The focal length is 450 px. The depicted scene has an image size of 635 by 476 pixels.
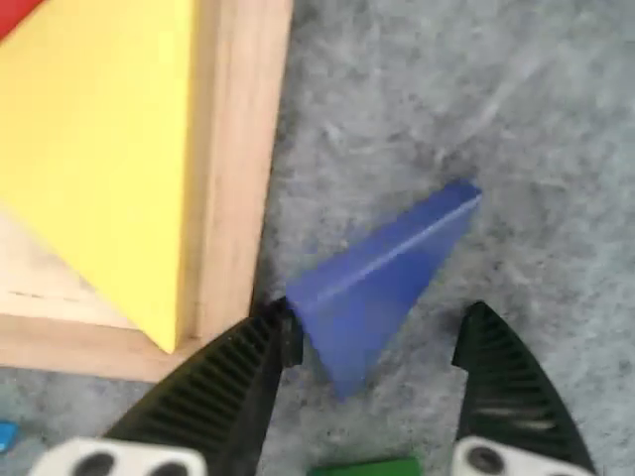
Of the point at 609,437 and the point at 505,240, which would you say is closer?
the point at 505,240

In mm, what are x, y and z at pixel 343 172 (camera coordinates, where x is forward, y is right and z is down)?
(98, 4, -15)

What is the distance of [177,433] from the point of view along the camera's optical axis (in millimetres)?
79

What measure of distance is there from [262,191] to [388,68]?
0.119 feet

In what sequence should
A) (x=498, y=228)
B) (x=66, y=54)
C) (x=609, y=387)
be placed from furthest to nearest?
(x=609, y=387) → (x=498, y=228) → (x=66, y=54)

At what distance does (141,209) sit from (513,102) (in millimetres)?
80

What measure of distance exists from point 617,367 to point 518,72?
0.287 feet

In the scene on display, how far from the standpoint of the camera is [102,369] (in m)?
0.115

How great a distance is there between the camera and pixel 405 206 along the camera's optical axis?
0.335ft

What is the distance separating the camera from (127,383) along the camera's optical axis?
0.125 metres

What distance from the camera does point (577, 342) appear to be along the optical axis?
0.391 feet

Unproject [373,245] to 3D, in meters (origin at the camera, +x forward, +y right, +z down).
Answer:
(0.104, 0.011, 0.002)

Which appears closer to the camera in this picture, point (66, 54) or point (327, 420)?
point (66, 54)

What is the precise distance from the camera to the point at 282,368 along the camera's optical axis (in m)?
0.126

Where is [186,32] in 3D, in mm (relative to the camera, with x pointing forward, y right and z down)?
(81, -25, -37)

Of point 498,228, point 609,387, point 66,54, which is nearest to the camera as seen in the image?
point 66,54

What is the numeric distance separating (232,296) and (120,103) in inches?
1.96

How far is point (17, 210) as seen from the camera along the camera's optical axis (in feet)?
0.316

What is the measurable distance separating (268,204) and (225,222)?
0.41 inches

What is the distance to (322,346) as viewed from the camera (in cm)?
11.2

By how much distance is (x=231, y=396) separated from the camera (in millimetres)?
90

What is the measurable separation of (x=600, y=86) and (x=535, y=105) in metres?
0.013

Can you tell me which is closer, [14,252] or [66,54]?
[66,54]
